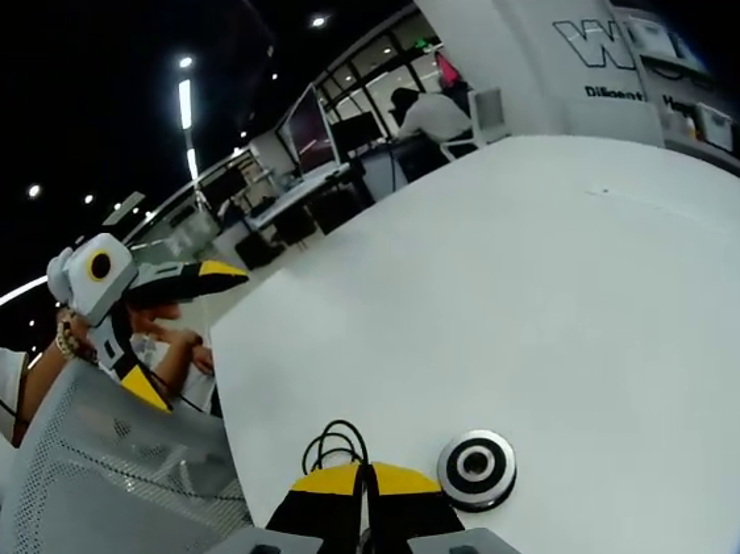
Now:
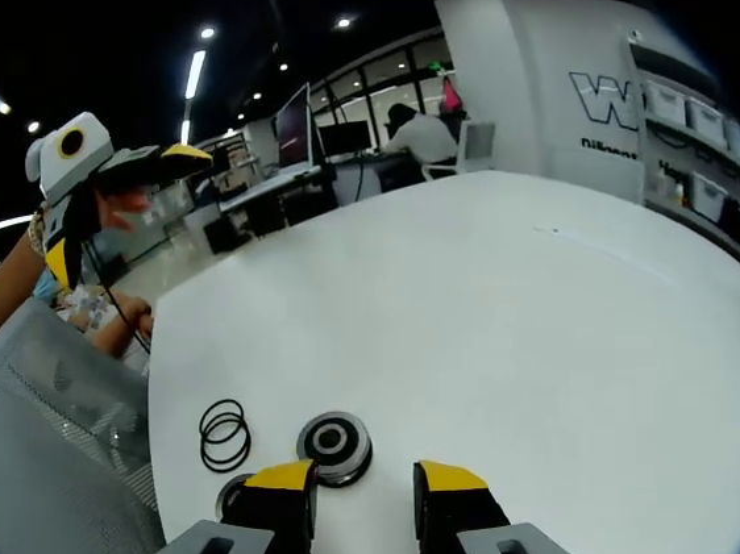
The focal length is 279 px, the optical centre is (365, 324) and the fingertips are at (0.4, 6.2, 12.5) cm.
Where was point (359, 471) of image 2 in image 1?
[504, 494]
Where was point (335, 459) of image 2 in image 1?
[483, 486]
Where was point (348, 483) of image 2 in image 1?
[491, 507]
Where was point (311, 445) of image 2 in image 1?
[455, 472]
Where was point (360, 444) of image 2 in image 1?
[507, 466]
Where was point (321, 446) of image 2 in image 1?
[467, 473]
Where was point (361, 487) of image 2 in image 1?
[503, 509]
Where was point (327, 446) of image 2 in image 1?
[474, 473]
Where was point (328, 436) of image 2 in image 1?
[473, 460]
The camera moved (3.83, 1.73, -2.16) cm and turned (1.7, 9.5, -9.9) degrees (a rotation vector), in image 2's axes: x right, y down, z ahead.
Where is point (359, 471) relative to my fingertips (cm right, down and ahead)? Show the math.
Match in image 1: (504, 494)
Lens distortion: too large to triangulate
Depth by eye ≈ 13.6 cm
Right of the camera ≈ -0.3 cm
Down from the camera ≈ 7.9 cm
From the fingertips = (right, down, depth) - fingertips = (-0.3, 7.9, 13.6) - (0.4, 6.2, 12.5) = (-0.7, 1.7, 1.1) cm
If I closed now, would that point be between the fingertips? maybe
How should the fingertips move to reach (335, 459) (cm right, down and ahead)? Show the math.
Match in image 1: (483, 486)
Lens distortion: too large to triangulate
Depth by eye ≈ 13.4 cm
Right of the camera ≈ -1.6 cm
Down from the camera ≈ 7.1 cm
From the fingertips = (right, down, depth) - fingertips = (-1.6, 7.1, 13.4) - (0.4, 6.2, 12.5) = (-2.0, 0.9, 0.9) cm
If I closed now, would that point be between the fingertips? maybe
